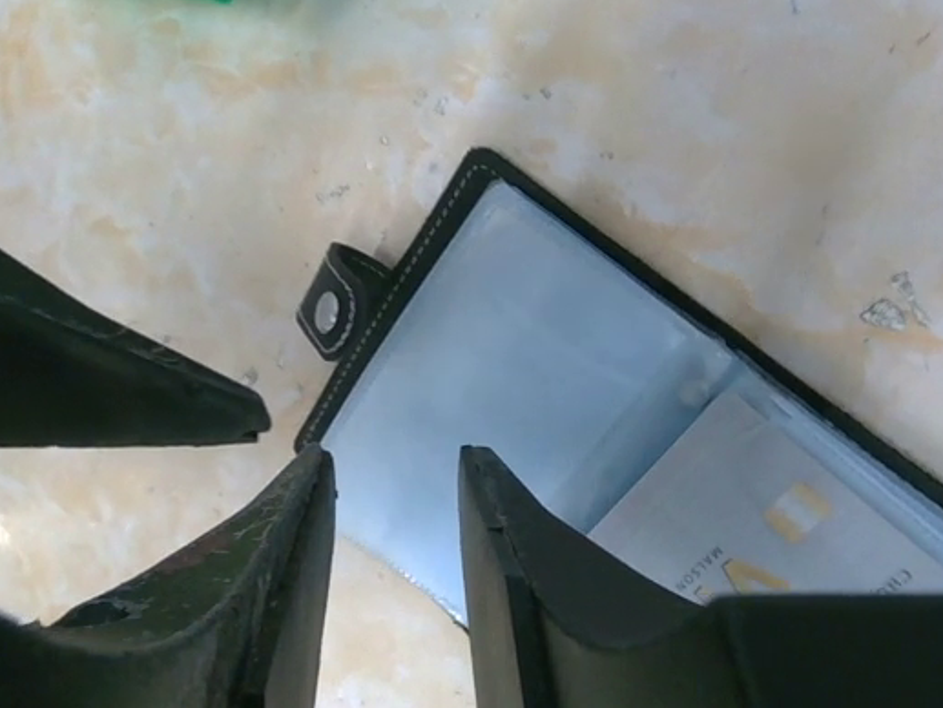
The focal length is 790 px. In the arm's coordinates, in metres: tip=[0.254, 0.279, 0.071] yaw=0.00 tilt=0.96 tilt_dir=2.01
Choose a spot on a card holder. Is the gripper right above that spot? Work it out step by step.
Card holder: at (524, 347)
Going straight down, the gripper lands at: (504, 431)
Error right in the image ≈ 0.005 m
Error up in the image ≈ 0.020 m
Image right, in the arm's axes = (cos(yaw), sin(yaw)) = (cos(0.00), sin(0.00)) = (1.000, 0.000)
Image up, in the arm's axes = (-sin(yaw), cos(yaw)) = (0.000, 1.000)
Move = error right × image right + error up × image up = 0.005 × (1.000, 0.000) + 0.020 × (0.000, 1.000) = (0.005, 0.020) m
New position = tip + move = (0.254, 0.279) + (0.005, 0.020) = (0.259, 0.299) m
Length of the move = √(0.005² + 0.020²) = 0.021 m
Lined up (within 0.02 m)? 0.021 ≥ 0.02, so no
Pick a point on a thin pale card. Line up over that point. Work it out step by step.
Thin pale card: at (739, 520)
Going straight down, the gripper lands at: (504, 431)
Error right in the image ≈ 0.054 m
Error up in the image ≈ -0.015 m
Image right, in the arm's axes = (cos(yaw), sin(yaw)) = (cos(0.00), sin(0.00)) = (1.000, 0.000)
Image up, in the arm's axes = (-sin(yaw), cos(yaw)) = (0.000, 1.000)
Move = error right × image right + error up × image up = 0.054 × (1.000, 0.000) + (-0.015) × (0.000, 1.000) = (0.054, -0.015) m
New position = tip + move = (0.254, 0.279) + (0.054, -0.015) = (0.308, 0.264) m
Length of the move = √(0.054² + (-0.015)²) = 0.056 m
Lined up before the move (within 0.02 m)? 0.056 ≥ 0.02, so no
